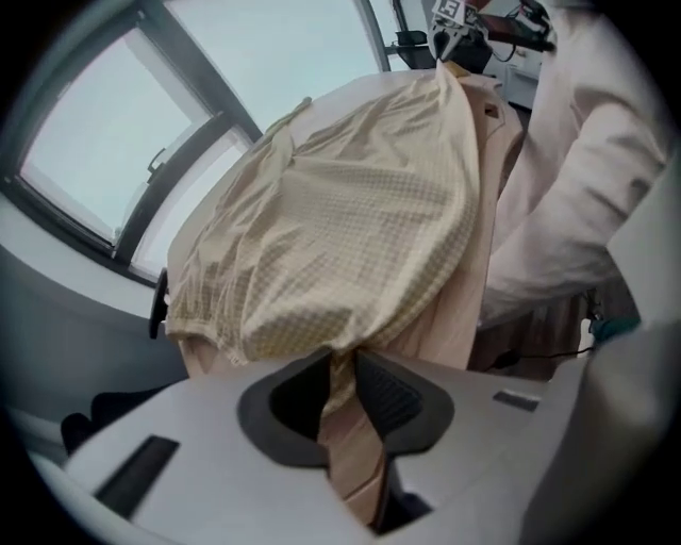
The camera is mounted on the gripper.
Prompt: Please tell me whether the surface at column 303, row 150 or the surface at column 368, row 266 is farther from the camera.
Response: surface at column 303, row 150

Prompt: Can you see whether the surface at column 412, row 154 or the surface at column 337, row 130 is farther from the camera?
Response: surface at column 337, row 130

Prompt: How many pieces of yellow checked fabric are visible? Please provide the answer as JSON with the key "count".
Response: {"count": 1}

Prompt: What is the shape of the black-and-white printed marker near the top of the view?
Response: Approximately square

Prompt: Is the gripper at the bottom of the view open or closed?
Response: The gripper is closed.

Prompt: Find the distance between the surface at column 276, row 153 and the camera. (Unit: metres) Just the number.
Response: 0.285

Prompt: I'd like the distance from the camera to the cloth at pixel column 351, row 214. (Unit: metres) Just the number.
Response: 0.150

